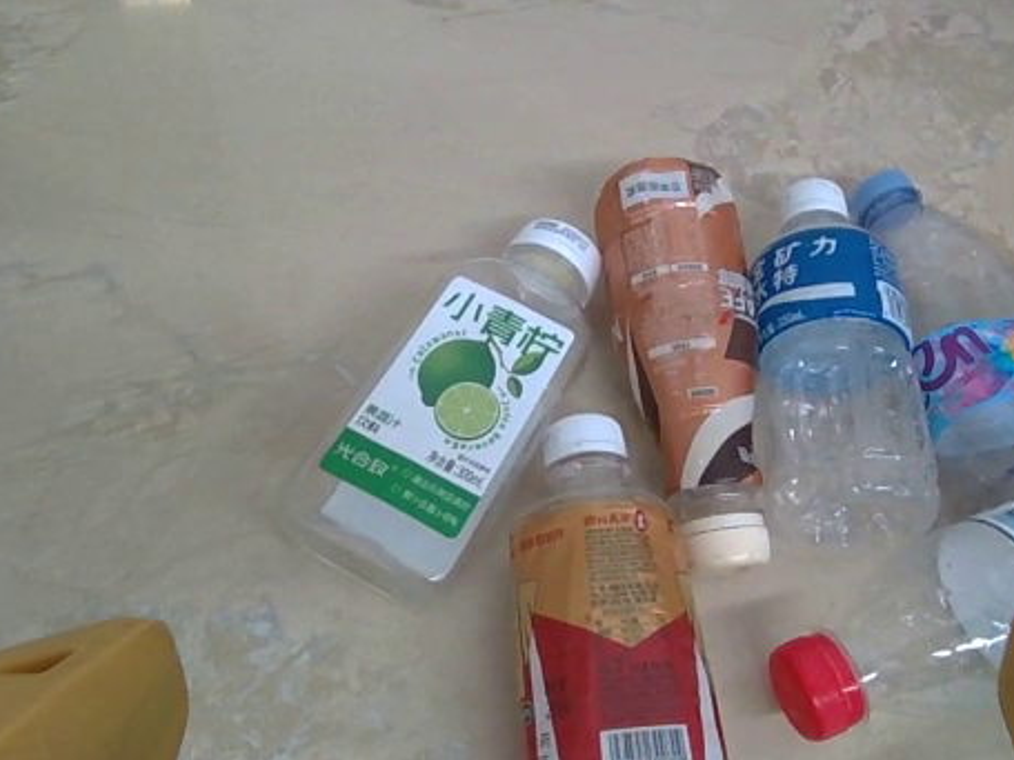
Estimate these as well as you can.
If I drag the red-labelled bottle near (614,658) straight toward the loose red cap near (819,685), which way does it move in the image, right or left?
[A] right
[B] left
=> A
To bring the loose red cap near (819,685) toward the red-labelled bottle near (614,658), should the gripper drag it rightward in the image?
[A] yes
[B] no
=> B
